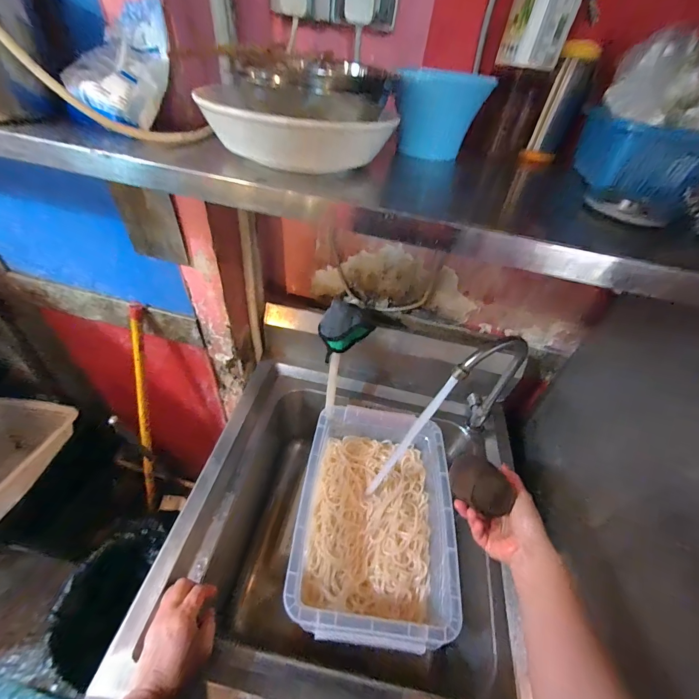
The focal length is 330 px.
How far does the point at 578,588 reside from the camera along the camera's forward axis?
47.2 centimetres

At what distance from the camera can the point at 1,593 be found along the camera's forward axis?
3.308 ft

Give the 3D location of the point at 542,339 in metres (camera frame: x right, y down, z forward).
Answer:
(0.417, -0.022, 0.706)

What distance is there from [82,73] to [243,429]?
21.77 inches

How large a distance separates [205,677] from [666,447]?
639mm

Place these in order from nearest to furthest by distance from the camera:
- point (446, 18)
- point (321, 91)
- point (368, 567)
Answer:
point (321, 91) → point (446, 18) → point (368, 567)

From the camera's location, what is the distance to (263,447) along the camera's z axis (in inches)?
27.15

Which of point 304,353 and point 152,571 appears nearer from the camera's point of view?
point 152,571

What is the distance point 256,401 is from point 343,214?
16.79 inches

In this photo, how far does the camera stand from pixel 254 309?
0.724 m

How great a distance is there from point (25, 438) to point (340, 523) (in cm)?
97.7

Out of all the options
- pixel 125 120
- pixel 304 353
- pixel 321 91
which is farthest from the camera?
pixel 304 353

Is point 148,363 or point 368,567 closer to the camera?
point 368,567

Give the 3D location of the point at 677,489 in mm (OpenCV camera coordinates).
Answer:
(379, 162, 376)

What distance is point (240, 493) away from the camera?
1.987 feet

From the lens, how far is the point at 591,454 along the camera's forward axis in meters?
0.529

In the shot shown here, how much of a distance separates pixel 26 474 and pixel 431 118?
110.9 centimetres

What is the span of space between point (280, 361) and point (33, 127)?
52.8cm

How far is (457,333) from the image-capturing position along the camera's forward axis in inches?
28.80

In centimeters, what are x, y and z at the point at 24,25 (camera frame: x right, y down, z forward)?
(-32.6, -32.5, 32.8)

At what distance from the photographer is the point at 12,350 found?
101.1 centimetres

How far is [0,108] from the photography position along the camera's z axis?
0.346 metres

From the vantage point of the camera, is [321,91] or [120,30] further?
[120,30]
